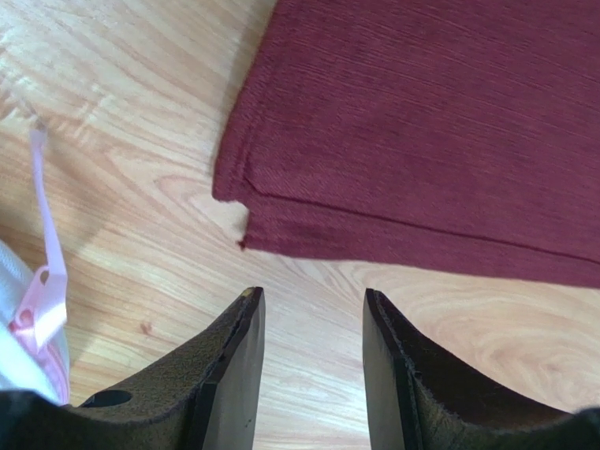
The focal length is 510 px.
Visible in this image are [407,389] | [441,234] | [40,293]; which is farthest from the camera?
[441,234]

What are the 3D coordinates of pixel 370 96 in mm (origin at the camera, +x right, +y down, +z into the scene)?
(23, -42, 168)

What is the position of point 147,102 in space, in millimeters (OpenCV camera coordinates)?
(-47, -37, 159)

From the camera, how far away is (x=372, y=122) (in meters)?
0.175

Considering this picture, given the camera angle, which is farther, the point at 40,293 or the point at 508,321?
the point at 508,321

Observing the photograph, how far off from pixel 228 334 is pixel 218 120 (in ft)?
0.276

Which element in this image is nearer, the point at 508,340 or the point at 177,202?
the point at 177,202

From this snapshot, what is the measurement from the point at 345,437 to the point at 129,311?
198 mm

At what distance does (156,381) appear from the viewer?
8.1 cm

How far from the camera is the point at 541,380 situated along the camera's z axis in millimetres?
337

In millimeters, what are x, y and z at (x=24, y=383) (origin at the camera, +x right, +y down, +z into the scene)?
(-94, 54, 176)

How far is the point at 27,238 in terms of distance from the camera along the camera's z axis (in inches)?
7.37

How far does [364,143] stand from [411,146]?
18mm

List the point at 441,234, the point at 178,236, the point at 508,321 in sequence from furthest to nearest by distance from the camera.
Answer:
the point at 508,321 > the point at 441,234 > the point at 178,236

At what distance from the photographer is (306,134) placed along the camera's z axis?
6.89 inches

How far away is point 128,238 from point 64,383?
0.058m

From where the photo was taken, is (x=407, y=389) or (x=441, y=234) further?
(x=441, y=234)

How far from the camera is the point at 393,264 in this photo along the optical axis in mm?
229

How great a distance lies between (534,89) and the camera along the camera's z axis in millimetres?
176

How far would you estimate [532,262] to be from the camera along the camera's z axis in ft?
0.798

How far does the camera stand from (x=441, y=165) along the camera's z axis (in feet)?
0.636

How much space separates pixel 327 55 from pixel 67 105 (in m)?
0.080

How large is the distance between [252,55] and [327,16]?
0.97 inches
